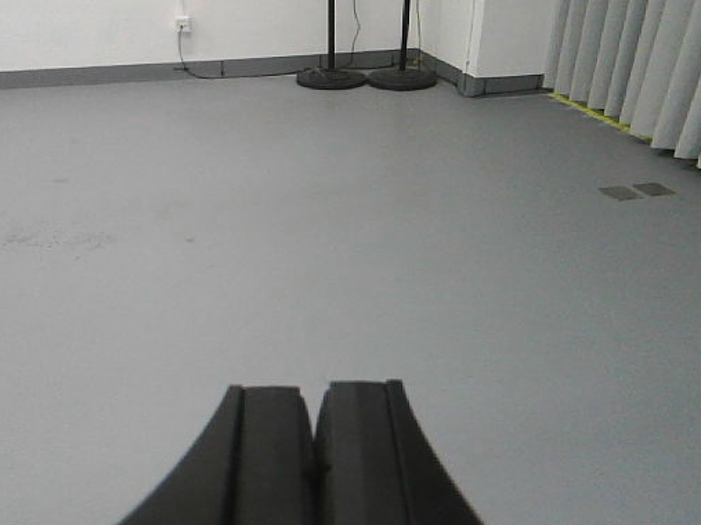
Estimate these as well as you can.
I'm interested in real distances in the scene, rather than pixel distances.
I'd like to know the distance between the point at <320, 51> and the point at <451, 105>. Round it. 1.0 m
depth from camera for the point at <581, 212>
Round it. 2.3 m
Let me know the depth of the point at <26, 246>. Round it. 2.0 m
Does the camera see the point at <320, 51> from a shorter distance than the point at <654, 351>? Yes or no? no
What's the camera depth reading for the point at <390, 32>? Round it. 4.0 m
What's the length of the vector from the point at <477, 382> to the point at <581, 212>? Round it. 1.0 m
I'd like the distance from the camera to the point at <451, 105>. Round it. 3.4 m
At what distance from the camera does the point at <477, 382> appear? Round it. 1.5 m
